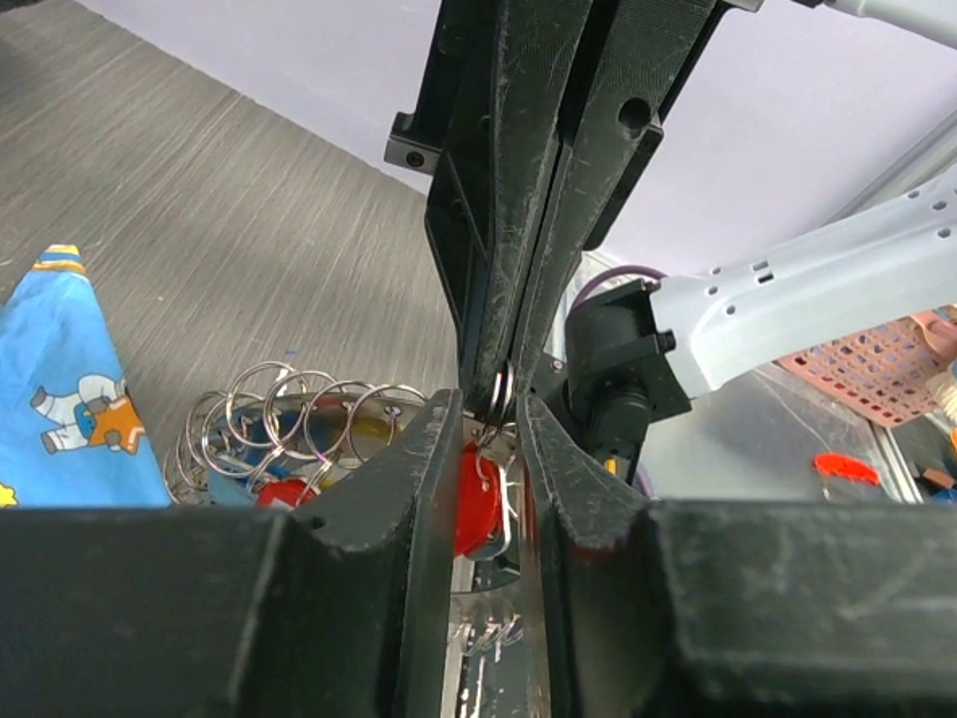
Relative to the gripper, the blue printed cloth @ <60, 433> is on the left.
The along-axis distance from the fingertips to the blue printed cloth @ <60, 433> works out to 3.0 in.
